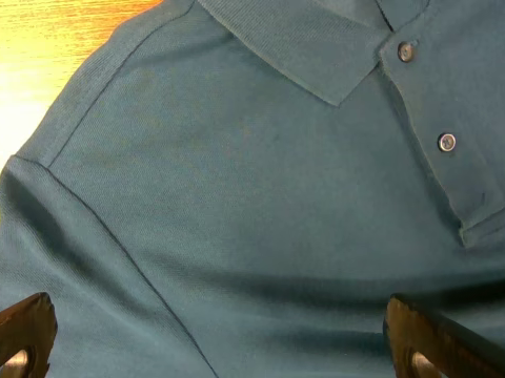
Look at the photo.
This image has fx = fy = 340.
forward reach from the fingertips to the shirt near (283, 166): 120 mm
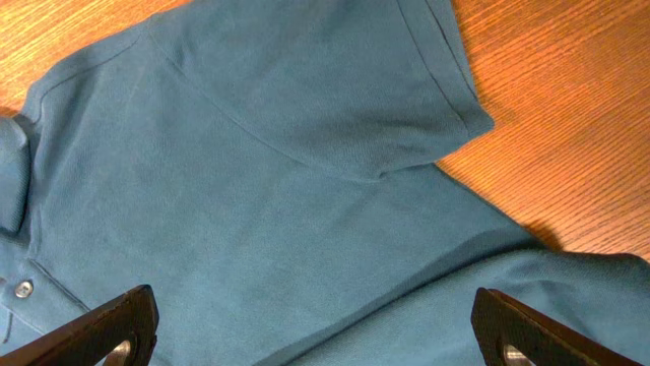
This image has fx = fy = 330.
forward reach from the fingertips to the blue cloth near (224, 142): 167 mm
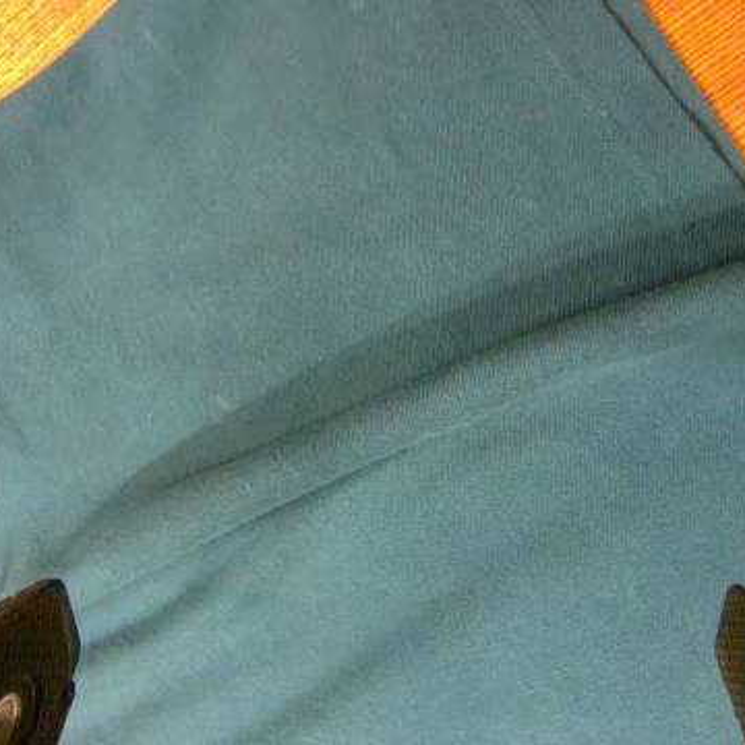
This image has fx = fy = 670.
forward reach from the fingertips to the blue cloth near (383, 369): 145 mm
